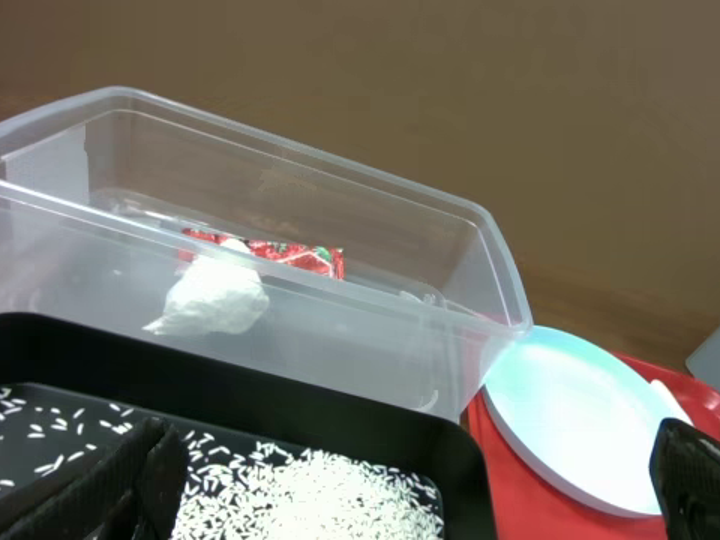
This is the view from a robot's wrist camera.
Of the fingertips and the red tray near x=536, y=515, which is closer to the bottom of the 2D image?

the red tray near x=536, y=515

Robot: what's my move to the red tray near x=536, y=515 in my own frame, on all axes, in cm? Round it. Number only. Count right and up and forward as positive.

7, -20, 13

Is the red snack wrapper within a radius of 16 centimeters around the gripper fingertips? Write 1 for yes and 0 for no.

0

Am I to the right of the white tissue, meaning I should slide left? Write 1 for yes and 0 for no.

1

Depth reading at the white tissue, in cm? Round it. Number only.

26

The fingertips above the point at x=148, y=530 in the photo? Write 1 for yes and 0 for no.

1

